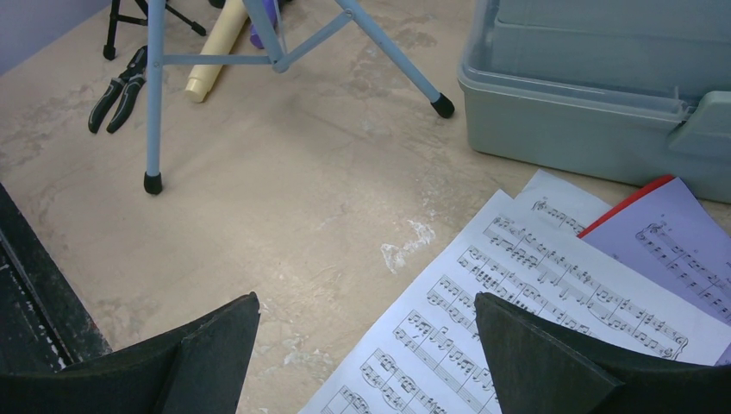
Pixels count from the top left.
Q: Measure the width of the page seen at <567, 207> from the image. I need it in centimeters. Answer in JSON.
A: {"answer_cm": 6.9}
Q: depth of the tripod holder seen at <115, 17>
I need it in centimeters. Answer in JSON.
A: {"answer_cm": 57.7}
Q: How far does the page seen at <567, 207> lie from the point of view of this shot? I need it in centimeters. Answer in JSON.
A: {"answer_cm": 35.9}
